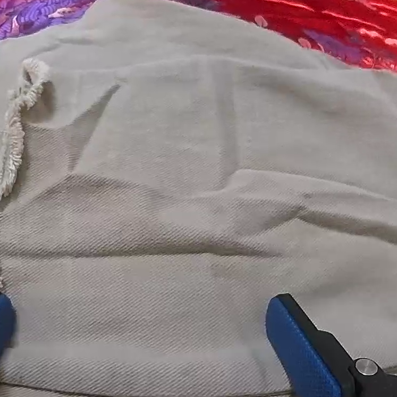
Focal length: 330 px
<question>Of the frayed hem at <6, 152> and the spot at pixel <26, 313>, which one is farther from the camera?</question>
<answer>The more distant is the frayed hem at <6, 152>.</answer>
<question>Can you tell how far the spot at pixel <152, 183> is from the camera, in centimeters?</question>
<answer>Depth: 13.5 centimeters.</answer>
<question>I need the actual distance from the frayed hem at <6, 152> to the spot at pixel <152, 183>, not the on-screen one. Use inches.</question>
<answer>About 2.8 inches apart.</answer>
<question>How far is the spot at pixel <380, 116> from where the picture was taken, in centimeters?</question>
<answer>I'd estimate 18.5 centimeters.</answer>
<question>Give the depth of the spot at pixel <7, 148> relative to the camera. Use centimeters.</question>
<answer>13.4 centimeters from the camera.</answer>
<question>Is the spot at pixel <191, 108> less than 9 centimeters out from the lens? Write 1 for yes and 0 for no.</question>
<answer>0</answer>
